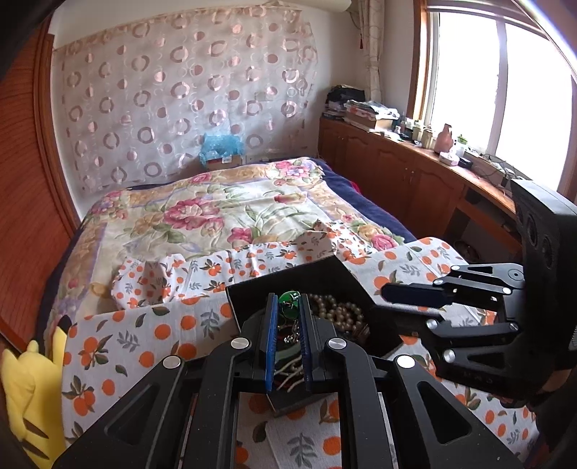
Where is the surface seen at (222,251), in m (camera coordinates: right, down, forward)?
(-0.211, 0.020, 0.691)

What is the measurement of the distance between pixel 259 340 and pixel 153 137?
1949 millimetres

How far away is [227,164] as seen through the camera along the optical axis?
1619 mm

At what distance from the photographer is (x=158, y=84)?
3.805ft

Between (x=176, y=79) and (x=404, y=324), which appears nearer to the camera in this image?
(x=404, y=324)

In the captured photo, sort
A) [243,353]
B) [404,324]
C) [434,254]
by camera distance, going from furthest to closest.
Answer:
[434,254] → [404,324] → [243,353]

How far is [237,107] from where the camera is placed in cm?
159.9

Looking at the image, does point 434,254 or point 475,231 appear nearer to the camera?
point 434,254

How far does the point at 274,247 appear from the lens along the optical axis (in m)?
0.741

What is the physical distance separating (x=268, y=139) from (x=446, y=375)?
2.064m

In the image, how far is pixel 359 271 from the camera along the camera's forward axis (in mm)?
306

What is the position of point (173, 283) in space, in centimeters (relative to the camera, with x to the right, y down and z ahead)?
(-31.9, 10.6, 55.3)

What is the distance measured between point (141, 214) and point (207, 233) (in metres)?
0.434

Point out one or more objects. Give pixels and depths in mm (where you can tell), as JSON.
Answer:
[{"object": "yellow plush toy", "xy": [32, 390]}, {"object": "floral quilt", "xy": [224, 206], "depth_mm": 969}]

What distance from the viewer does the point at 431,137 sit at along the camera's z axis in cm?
121.5

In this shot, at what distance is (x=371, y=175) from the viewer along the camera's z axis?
158.1 centimetres

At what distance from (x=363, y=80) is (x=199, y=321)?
229.2 centimetres

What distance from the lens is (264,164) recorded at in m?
1.297
